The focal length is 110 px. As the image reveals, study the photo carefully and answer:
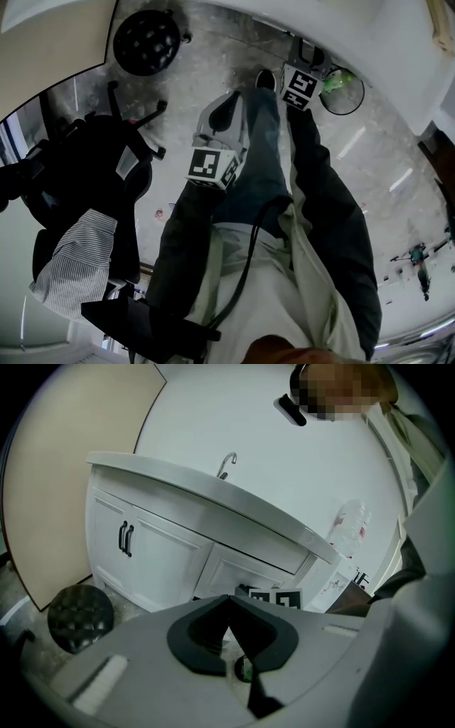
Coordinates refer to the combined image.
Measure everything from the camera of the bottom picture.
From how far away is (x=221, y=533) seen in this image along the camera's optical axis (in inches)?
11.10

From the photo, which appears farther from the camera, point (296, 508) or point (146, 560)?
point (296, 508)

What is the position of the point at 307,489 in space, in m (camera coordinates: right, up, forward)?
(0.565, 0.396, 0.612)

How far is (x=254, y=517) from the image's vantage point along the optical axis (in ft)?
0.73

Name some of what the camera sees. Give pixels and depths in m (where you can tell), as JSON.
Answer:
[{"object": "white sink cabinet", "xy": [164, 557], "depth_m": 0.311}, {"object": "round black stool", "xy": [80, 616]}, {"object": "faucet", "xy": [224, 475], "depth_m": 0.515}]

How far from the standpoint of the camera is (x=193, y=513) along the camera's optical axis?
26.5 cm

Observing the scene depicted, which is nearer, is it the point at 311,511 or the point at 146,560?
the point at 146,560

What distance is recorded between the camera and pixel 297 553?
297mm

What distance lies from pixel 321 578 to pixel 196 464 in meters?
1.16

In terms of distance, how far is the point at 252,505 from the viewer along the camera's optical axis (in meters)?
0.21

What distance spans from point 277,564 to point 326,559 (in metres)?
0.15

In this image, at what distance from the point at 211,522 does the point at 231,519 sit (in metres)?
0.05

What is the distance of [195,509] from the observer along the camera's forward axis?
0.858 feet

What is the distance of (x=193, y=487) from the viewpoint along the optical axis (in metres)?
0.20

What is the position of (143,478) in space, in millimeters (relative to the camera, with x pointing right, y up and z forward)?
(-242, 190, 231)

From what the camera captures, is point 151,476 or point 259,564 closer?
point 151,476

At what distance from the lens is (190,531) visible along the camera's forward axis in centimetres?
28.2

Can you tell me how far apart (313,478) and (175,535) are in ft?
3.09
